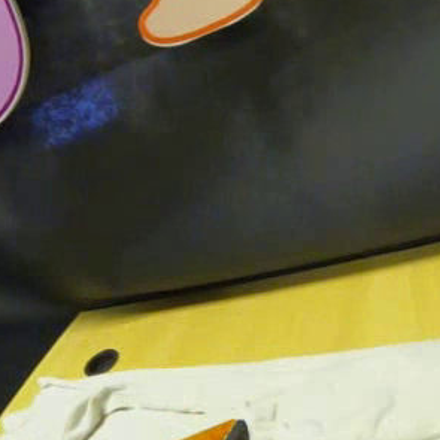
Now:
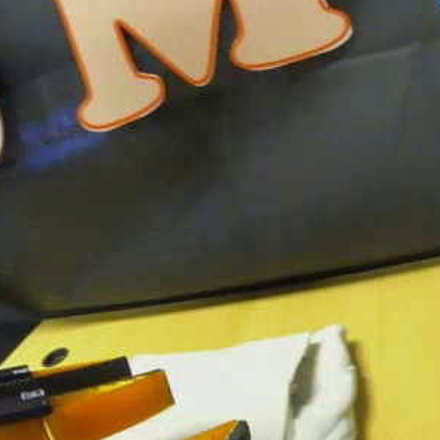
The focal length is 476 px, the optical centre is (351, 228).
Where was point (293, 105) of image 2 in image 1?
[426, 17]
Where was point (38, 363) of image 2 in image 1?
[80, 370]
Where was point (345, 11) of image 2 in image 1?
out of view
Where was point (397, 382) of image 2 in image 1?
out of view
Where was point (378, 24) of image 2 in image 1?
out of view
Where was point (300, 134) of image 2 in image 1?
out of view
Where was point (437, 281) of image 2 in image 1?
out of view
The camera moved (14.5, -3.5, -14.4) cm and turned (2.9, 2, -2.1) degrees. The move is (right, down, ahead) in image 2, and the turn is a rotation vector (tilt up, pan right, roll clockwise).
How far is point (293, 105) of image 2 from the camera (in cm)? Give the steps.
In image 1: (426, 17)
Lens distortion: too large to triangulate
Estimated depth ≈ 56.3 cm
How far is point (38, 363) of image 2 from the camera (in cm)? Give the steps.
In image 1: (80, 370)
Lens distortion: too large to triangulate
Estimated depth ≈ 67.6 cm
